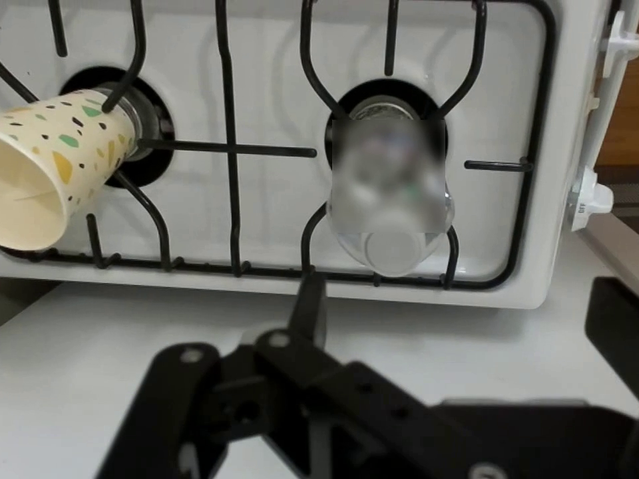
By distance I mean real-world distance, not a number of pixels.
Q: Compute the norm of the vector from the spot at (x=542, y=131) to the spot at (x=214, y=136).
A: 10.2 inches
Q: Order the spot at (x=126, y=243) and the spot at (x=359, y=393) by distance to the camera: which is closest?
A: the spot at (x=359, y=393)
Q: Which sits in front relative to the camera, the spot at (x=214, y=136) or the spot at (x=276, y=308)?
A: the spot at (x=214, y=136)
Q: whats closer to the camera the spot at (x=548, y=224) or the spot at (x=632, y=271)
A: the spot at (x=548, y=224)
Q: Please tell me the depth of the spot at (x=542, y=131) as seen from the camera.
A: 14.0 inches
